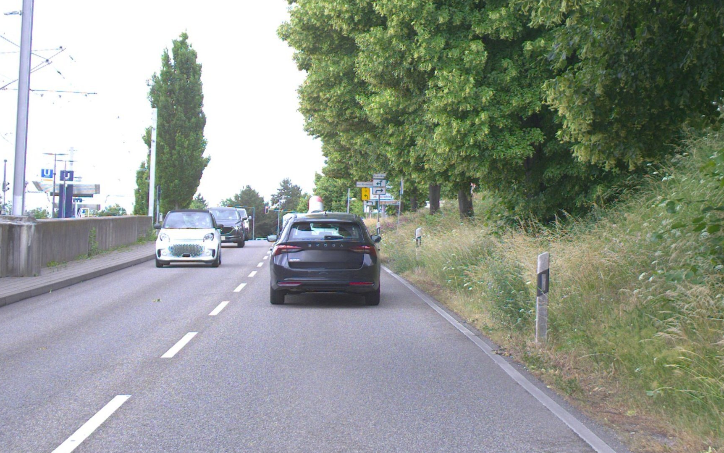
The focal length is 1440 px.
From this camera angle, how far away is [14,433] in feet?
32.6

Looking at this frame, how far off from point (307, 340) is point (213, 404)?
5.87 meters

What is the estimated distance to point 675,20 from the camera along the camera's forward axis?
596 inches

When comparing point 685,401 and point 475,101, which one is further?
point 475,101

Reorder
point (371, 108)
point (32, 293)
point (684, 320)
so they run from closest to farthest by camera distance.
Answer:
1. point (684, 320)
2. point (32, 293)
3. point (371, 108)

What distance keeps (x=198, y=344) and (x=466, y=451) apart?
7516 millimetres

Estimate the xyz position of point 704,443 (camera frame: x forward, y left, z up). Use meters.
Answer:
(9.51, -2.26, -1.42)

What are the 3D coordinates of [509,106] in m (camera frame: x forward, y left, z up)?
(25.38, -2.59, 2.10)

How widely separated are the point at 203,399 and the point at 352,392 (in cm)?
131

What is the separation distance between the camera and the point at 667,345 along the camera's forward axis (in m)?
12.2

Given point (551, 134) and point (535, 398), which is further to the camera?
point (551, 134)

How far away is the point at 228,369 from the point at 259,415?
10.3 ft

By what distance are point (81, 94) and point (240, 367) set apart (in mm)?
39029

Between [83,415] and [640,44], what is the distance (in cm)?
711

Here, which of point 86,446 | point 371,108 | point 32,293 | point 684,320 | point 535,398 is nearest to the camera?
point 86,446

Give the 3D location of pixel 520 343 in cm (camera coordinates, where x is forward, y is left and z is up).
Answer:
(1620, -178, -130)

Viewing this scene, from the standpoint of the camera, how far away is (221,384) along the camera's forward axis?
1262 cm

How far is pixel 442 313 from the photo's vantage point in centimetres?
2179

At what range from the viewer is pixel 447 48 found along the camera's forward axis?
25.2 metres

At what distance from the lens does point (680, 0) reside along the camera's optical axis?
13.4 m

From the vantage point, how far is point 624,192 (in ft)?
83.9

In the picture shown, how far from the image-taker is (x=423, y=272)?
3388 centimetres

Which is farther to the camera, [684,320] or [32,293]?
[32,293]
